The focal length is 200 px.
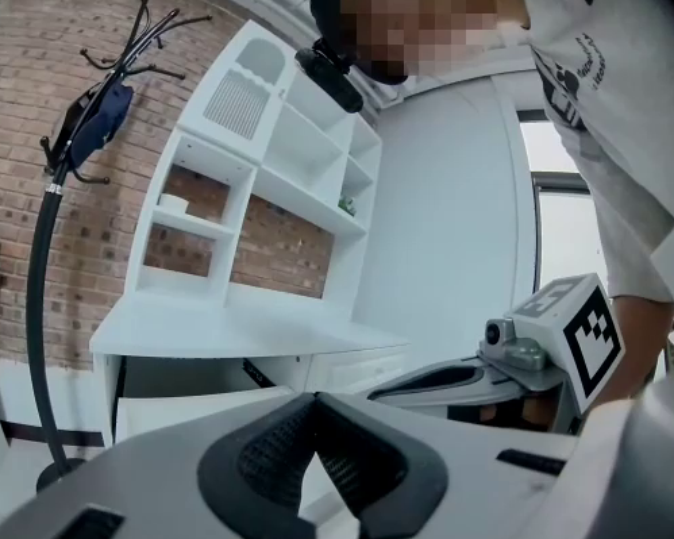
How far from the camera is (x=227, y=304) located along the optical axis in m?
0.697

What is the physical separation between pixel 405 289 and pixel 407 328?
0.248m

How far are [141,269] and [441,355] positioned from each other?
4.883 feet

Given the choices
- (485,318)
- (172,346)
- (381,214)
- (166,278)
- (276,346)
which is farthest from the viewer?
(381,214)

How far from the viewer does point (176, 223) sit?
0.576 metres

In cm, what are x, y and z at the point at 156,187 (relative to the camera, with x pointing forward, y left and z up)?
(42.9, 48.4, 24.3)

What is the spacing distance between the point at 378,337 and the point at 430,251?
721 millimetres

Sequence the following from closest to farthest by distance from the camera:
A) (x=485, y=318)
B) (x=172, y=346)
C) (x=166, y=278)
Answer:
1. (x=172, y=346)
2. (x=166, y=278)
3. (x=485, y=318)

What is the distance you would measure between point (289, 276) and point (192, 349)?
94.5 cm

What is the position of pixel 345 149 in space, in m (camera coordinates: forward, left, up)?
(1.037, -0.052, 0.640)

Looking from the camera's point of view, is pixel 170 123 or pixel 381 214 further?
pixel 381 214

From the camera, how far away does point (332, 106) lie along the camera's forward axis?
103.2 cm

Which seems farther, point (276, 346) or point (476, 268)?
point (476, 268)

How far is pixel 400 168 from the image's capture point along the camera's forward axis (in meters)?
1.539

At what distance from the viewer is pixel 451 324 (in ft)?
3.546

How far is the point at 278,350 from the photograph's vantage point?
0.358 meters

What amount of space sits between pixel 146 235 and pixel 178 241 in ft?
1.093

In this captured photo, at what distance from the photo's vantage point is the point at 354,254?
1218 mm

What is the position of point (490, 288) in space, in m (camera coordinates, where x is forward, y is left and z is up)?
(1.002, -0.840, -0.084)

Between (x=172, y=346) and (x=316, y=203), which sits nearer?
(x=172, y=346)

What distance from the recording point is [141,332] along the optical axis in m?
0.229

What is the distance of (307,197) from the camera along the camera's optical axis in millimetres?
886

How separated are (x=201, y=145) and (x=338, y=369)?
787 mm
